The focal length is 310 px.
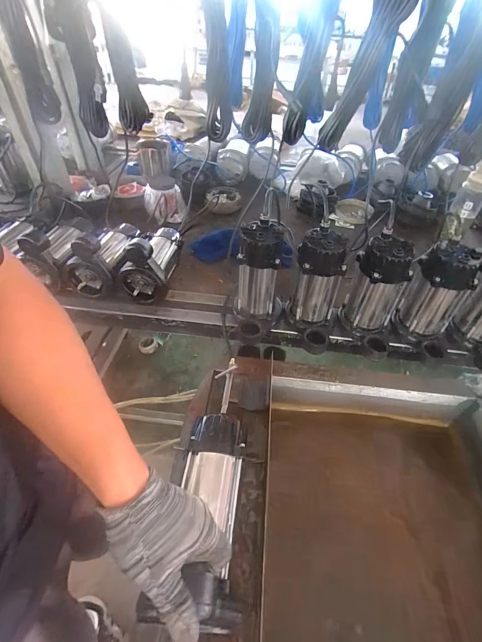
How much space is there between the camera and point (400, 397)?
0.663 metres

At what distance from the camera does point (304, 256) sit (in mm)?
595

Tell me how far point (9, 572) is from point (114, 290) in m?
0.584

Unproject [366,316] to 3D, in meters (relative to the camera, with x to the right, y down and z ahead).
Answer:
(0.275, -0.014, 0.672)

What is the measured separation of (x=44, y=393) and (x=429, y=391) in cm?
67.3

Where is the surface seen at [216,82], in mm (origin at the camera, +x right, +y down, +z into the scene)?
(-74, -717, 876)

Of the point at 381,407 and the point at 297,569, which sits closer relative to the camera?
the point at 297,569

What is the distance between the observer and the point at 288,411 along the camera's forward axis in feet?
2.454

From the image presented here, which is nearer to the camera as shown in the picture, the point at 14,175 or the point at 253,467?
the point at 253,467

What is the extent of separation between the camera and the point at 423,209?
3.422 feet

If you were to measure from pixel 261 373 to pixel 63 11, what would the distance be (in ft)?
2.829

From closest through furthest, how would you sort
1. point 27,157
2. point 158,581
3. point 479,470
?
1. point 158,581
2. point 479,470
3. point 27,157

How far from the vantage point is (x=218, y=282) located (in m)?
0.845

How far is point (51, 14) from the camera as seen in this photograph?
2.090 ft

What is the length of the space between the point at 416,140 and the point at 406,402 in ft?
1.997

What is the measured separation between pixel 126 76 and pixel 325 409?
889 mm

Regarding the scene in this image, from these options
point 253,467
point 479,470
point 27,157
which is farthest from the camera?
point 27,157

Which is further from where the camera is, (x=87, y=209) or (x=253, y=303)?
(x=87, y=209)

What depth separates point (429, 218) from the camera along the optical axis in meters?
1.037

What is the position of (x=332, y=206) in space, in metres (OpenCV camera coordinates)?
(0.346, -0.439, 1.125)

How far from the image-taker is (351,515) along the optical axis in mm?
576

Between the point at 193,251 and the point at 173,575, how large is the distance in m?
0.772

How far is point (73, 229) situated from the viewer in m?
0.833
